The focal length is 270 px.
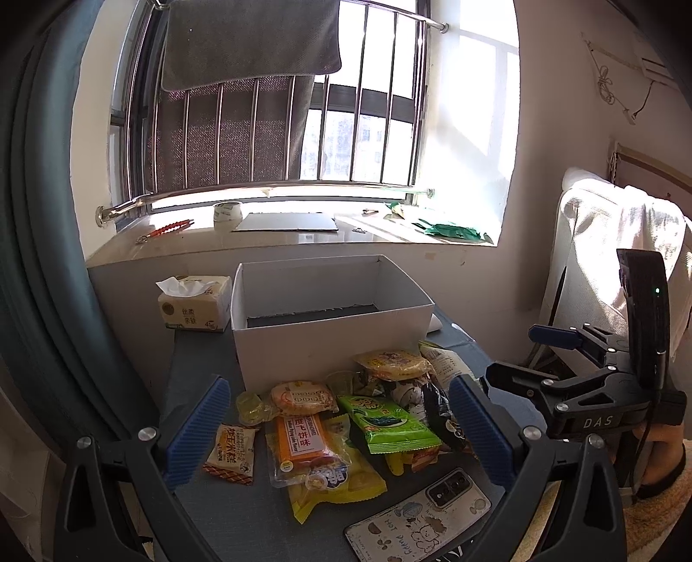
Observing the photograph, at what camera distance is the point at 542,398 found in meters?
0.113

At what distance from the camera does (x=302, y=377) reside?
0.360 metres

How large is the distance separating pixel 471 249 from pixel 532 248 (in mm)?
336

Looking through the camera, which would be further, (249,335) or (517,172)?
(517,172)

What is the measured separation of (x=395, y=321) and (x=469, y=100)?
91.5cm

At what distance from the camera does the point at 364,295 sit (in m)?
0.581

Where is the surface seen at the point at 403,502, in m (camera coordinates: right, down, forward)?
(0.068, 0.220, 0.220)

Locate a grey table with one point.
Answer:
(203,376)

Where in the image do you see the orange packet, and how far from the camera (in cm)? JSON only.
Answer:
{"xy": [299, 440], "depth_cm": 25.3}

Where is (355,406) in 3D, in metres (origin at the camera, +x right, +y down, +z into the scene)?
(0.017, 0.126, 0.297)

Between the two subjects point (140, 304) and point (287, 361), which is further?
point (140, 304)

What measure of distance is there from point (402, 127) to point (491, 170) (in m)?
0.462

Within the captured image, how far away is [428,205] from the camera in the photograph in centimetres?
107.5

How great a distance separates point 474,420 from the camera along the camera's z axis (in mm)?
83

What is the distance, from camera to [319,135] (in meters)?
0.837

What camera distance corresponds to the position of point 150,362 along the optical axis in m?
0.591

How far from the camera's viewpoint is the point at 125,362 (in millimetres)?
539

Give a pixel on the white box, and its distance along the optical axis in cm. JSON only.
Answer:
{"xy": [328, 320], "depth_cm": 32.3}

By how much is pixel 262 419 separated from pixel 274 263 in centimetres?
27.9

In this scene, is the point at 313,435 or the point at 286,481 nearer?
the point at 286,481
